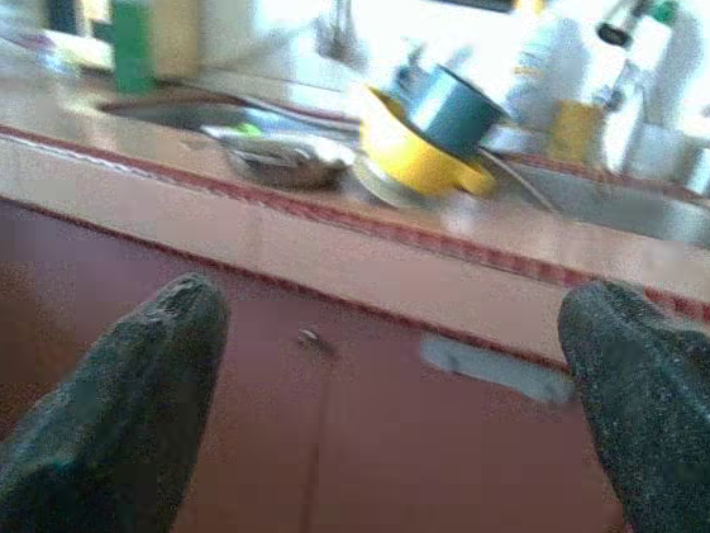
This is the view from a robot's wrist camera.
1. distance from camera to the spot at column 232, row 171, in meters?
about 0.478 m
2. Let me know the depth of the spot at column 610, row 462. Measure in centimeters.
about 8.1 cm
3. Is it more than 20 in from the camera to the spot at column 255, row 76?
yep
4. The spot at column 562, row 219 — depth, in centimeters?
about 48.3 cm
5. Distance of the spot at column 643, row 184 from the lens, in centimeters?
about 76.3 cm
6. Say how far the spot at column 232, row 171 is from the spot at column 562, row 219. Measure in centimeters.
about 31.4 cm
